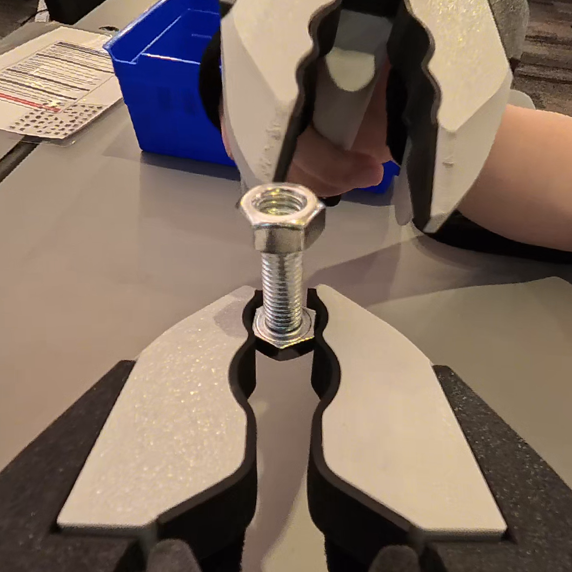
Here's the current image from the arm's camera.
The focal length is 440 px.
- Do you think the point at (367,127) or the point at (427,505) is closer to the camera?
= point at (427,505)
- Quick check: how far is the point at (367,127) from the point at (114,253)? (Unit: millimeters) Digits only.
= 256
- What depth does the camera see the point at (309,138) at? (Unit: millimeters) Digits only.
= 195
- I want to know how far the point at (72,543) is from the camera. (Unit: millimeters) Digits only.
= 58
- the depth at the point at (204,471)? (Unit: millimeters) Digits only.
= 69
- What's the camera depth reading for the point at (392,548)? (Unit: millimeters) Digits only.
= 57
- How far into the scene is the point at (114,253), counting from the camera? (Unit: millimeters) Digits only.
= 371
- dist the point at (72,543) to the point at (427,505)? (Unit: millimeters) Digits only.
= 52
